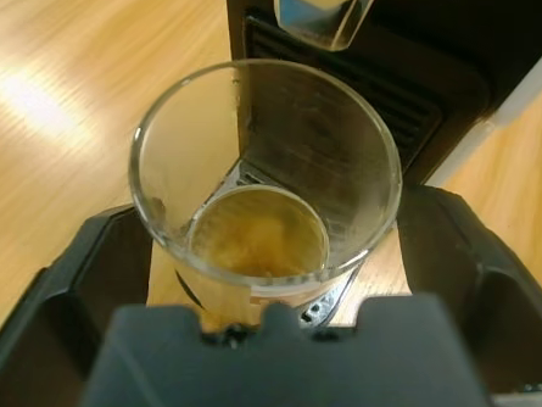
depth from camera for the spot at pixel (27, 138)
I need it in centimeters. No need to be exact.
about 22 cm
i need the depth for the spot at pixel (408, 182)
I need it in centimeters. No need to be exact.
about 14 cm
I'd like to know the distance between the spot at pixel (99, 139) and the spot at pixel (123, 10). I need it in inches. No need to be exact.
about 5 in
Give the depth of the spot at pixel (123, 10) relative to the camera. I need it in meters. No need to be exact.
about 0.29 m
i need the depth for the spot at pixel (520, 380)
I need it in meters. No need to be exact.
about 0.07 m
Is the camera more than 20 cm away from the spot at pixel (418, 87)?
no
